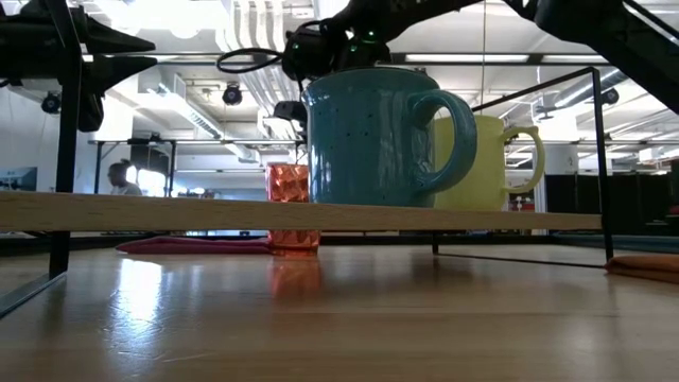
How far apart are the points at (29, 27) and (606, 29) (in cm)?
63.8
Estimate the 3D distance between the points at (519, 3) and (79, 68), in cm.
57.3
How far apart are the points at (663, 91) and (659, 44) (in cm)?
5.4
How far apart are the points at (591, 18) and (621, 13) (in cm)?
3.5
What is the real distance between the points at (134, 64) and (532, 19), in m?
0.53
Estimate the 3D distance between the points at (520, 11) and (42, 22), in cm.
59.0
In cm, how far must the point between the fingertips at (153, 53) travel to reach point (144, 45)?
1.7
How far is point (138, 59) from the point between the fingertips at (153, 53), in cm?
2.0
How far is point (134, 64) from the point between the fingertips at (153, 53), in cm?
2.7
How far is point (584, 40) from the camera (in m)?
0.43
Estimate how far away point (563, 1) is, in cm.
40.4
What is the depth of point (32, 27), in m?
0.37
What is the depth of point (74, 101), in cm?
42.6
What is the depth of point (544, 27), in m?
0.46
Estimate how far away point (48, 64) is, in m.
0.38
